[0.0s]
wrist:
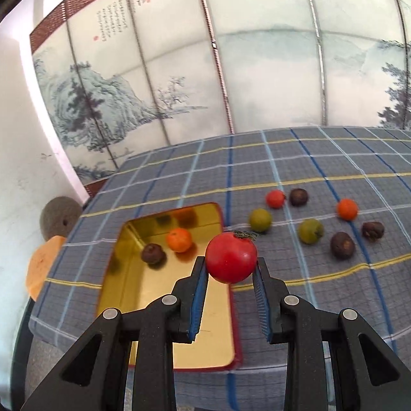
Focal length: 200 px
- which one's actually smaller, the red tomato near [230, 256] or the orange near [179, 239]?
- The red tomato
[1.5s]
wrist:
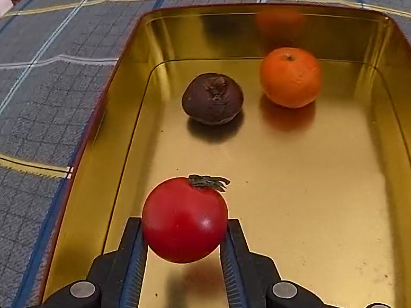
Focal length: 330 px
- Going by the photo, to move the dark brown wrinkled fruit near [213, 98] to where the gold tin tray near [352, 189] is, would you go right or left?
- Right
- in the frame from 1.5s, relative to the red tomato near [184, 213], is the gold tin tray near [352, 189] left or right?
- Right
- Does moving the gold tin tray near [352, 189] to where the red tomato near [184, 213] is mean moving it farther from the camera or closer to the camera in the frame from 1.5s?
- Closer
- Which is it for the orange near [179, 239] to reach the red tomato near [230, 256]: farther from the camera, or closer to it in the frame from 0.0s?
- Closer
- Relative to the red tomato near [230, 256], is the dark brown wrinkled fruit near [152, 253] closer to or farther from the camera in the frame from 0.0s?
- Farther
